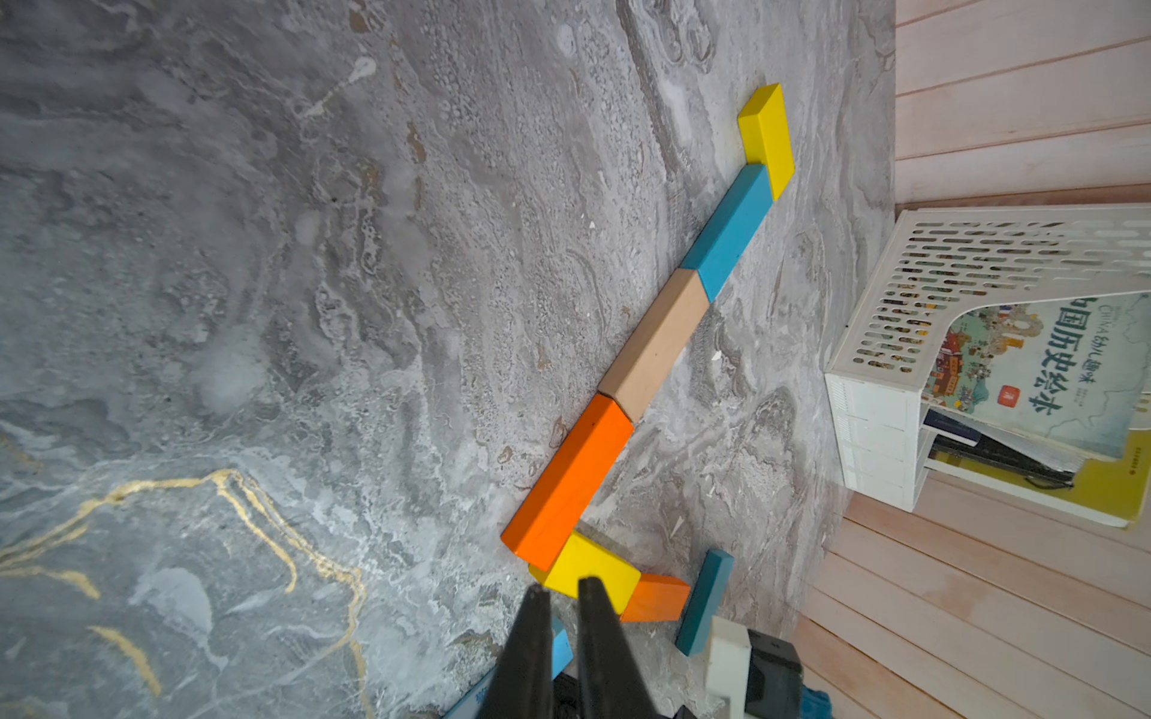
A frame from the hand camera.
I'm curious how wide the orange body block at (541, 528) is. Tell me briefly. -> 3.0 cm, roughly.
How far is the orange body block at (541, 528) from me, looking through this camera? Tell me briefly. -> I'd say 20.2 cm.
